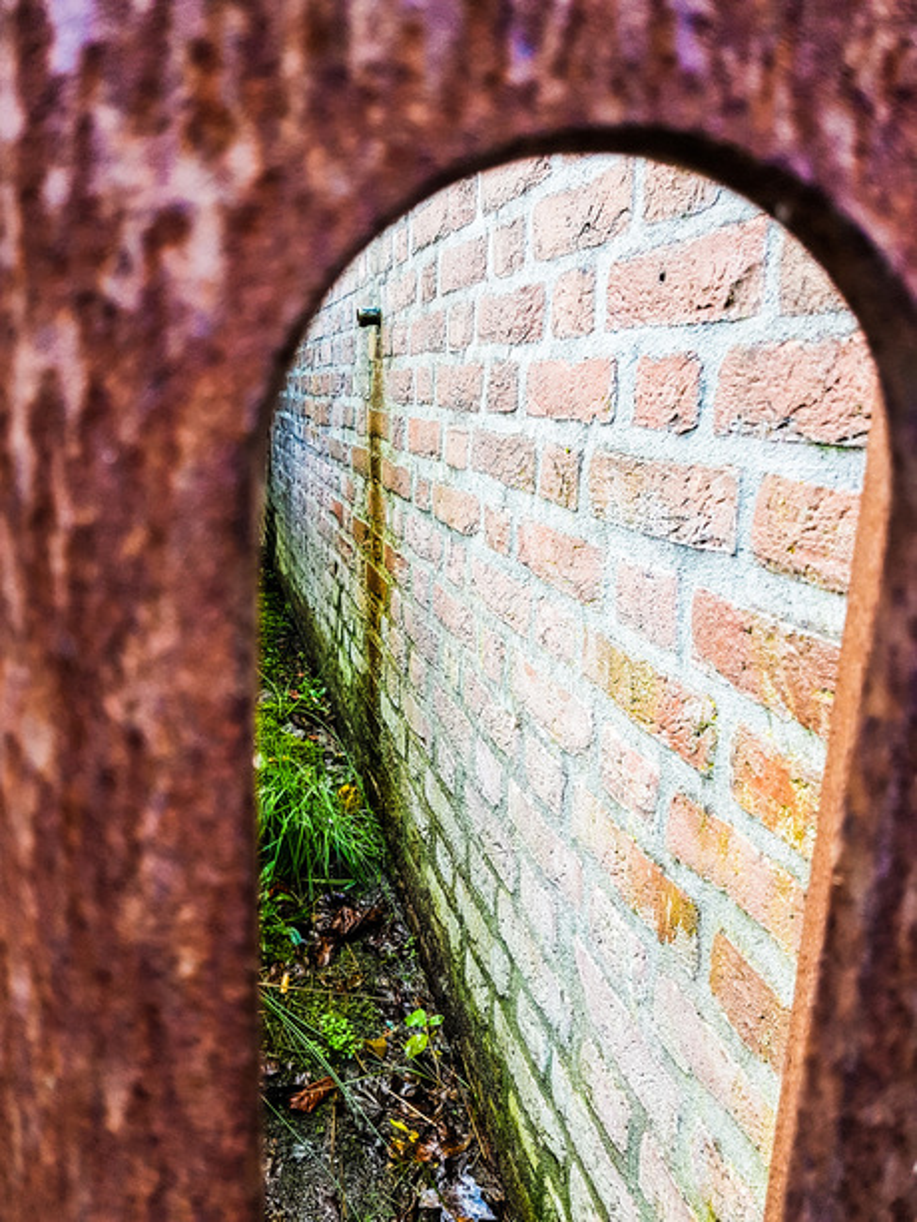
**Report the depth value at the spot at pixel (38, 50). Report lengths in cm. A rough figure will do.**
30 cm

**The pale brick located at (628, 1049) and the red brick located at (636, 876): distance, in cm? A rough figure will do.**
13 cm

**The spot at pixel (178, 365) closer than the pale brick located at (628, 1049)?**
Yes

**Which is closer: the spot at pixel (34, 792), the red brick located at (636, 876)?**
The spot at pixel (34, 792)

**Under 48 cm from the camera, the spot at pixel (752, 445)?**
No

